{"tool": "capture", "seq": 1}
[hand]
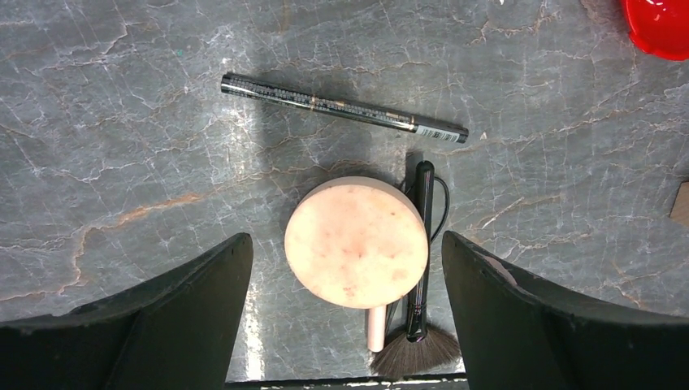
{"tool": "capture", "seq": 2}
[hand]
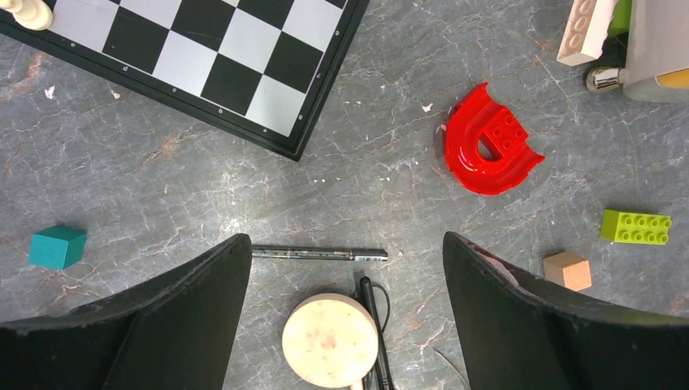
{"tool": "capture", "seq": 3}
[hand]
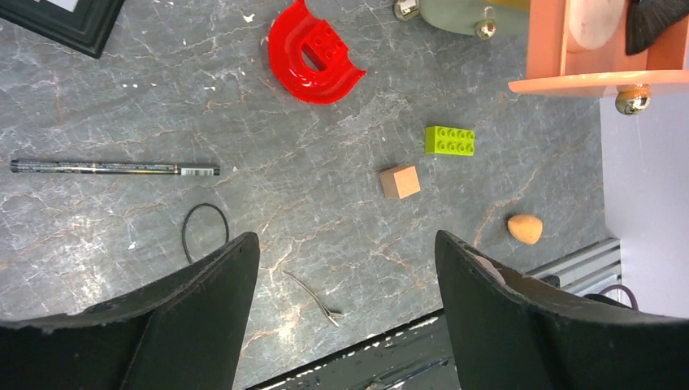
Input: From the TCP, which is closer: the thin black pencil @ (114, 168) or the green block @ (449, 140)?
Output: thin black pencil
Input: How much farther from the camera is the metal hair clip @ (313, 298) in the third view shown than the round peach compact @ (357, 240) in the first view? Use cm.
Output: 15.6
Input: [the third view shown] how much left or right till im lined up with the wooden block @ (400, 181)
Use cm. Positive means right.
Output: +5.7
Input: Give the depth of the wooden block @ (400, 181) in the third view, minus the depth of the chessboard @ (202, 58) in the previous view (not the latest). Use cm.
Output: 12.3
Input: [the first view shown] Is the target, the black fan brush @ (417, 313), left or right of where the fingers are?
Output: right
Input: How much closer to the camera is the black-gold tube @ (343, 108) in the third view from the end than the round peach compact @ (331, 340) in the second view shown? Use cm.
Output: 12.9
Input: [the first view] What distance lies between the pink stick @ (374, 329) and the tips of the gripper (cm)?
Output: 13.9
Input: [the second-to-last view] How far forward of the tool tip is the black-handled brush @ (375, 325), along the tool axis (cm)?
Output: 3.7
